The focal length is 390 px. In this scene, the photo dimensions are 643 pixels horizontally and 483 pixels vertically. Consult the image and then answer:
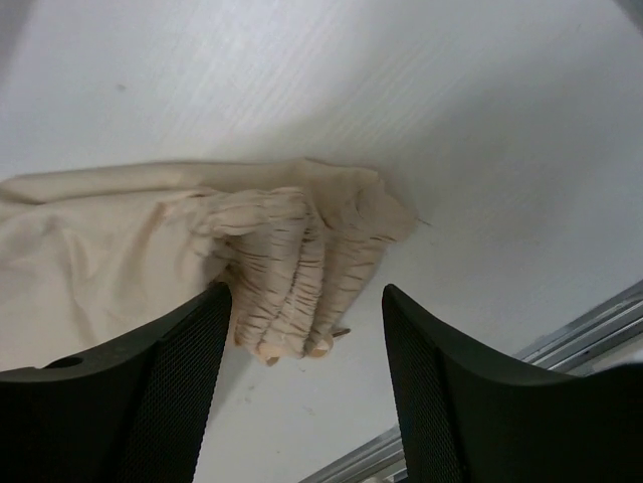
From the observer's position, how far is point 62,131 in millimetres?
237

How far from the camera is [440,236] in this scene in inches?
9.23

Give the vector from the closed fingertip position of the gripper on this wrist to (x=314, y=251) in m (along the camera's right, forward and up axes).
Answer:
(0.003, 0.048, 0.015)

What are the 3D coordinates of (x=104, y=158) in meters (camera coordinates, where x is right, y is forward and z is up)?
(-0.135, 0.242, 0.055)

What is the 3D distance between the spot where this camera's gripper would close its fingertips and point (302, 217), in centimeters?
3.8

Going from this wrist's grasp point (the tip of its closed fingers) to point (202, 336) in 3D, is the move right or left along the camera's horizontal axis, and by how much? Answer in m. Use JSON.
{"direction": "left", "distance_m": 0.028}

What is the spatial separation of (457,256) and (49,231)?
263mm

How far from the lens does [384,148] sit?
215 millimetres

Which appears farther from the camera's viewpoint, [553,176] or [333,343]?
[333,343]

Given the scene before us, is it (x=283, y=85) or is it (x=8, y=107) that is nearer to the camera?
(x=283, y=85)

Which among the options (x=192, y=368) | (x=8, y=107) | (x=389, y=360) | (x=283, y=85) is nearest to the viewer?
(x=192, y=368)

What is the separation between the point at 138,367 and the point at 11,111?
246 mm

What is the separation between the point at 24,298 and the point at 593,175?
1.282 feet

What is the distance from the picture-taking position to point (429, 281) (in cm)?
25.0

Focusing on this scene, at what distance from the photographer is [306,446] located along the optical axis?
346 mm

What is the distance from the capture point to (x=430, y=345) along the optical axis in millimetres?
88

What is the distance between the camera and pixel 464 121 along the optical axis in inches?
7.97

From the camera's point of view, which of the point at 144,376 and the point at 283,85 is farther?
the point at 283,85

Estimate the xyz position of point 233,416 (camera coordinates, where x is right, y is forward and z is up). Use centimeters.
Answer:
(-7.7, 33.9, -14.6)

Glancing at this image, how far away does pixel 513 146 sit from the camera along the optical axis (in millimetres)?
205

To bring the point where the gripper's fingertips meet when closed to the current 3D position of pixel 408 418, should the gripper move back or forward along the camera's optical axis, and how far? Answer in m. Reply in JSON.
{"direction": "back", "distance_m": 0.043}

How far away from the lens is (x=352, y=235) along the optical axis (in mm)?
228

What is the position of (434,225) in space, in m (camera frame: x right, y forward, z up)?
(0.066, 0.232, 0.013)

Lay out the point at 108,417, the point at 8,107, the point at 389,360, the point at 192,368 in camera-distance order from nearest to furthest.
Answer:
the point at 108,417 < the point at 192,368 < the point at 389,360 < the point at 8,107

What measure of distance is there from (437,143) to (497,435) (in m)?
0.179

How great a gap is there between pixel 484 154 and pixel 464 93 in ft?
0.112
